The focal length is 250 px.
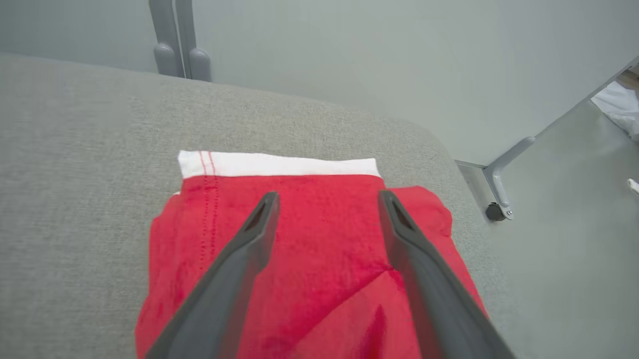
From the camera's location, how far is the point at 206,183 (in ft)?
0.48

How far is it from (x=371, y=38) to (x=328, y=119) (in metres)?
0.30

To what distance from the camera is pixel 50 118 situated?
0.669 feet

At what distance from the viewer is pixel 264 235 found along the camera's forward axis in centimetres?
8.6

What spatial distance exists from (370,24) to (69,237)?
1.810 ft

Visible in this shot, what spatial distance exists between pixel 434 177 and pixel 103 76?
0.40 metres

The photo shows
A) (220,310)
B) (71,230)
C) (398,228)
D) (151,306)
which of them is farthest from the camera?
(71,230)

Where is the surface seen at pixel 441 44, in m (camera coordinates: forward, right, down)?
(0.514, 0.257, -0.282)

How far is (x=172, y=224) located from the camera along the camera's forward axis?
143mm

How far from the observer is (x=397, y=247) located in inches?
3.27

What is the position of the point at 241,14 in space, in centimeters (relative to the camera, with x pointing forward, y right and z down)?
(46.4, -14.8, -31.2)

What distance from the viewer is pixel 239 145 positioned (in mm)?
250

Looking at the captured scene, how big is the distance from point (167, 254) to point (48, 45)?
64.5 cm

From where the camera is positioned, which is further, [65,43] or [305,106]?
[65,43]

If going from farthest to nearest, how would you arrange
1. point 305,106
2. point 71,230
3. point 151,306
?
point 305,106 > point 71,230 > point 151,306

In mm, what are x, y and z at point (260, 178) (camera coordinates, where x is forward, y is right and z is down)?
(157, -37, 1)

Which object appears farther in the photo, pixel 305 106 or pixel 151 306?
pixel 305 106

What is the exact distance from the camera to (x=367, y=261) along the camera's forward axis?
15.9 cm

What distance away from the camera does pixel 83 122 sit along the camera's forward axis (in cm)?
21.1

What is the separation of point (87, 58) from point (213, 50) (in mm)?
266

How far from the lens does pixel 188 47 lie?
1.673 feet

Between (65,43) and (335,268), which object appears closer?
(335,268)

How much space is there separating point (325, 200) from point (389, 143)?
20.0 cm
